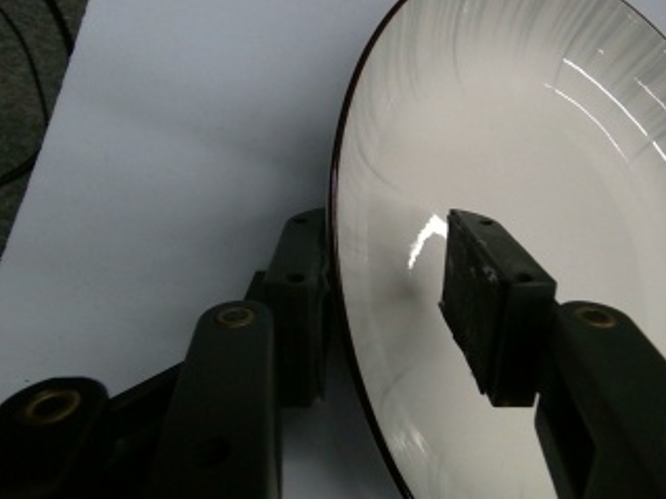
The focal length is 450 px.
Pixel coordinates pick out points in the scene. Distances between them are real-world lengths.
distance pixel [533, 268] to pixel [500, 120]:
3 inches
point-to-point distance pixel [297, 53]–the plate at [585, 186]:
4 inches
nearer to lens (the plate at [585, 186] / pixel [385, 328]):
pixel [385, 328]
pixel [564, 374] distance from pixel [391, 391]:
2 inches
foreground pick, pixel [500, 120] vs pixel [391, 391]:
pixel [391, 391]
